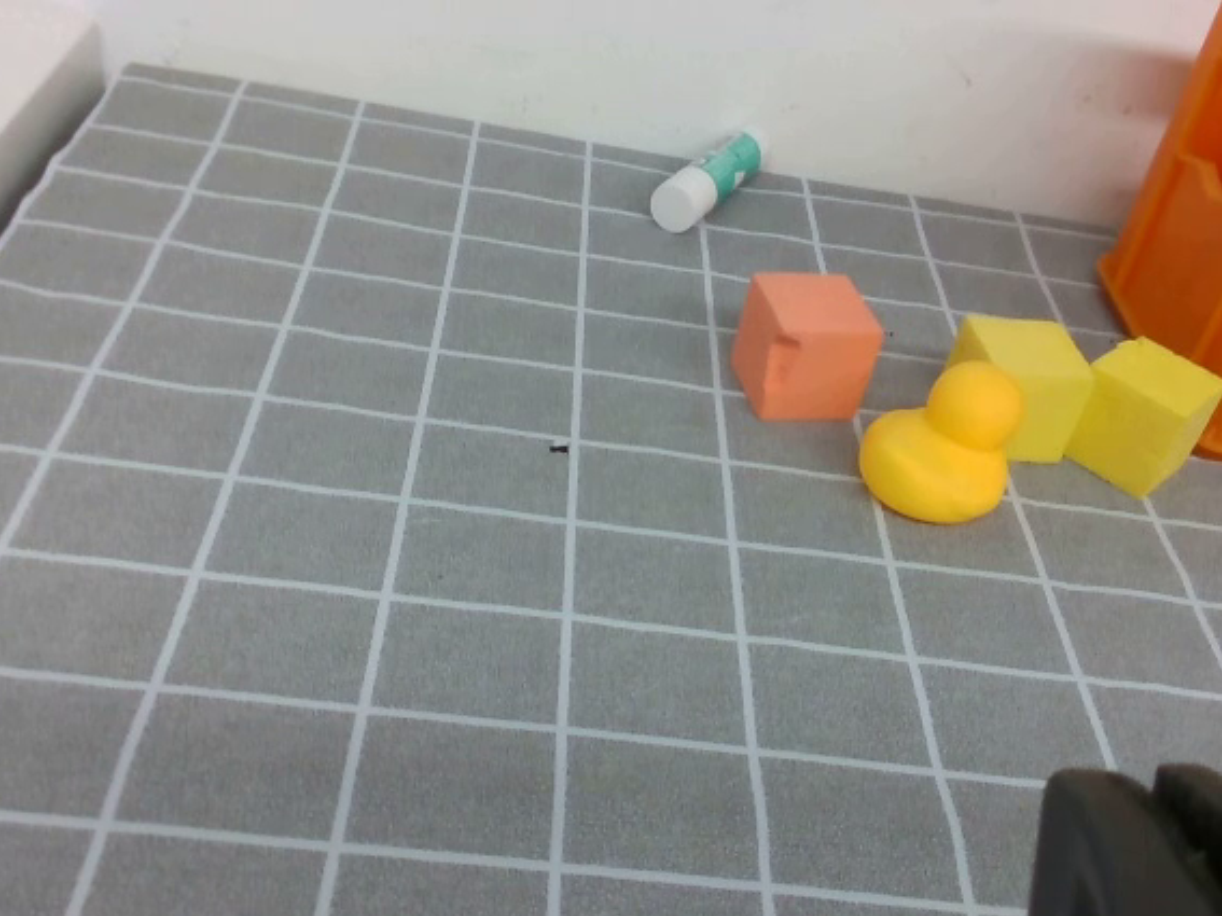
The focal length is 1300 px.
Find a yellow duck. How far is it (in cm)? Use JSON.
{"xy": [934, 464], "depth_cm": 42.0}
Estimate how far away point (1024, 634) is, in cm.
39.5
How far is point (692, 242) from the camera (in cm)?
54.2
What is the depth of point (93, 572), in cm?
34.8
